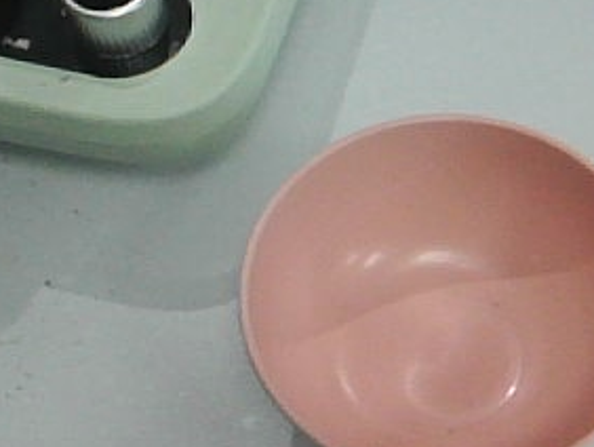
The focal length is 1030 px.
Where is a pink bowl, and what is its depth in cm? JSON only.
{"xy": [453, 287], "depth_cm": 36.8}
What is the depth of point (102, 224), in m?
0.39
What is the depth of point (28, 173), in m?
0.40
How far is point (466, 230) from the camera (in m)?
0.36
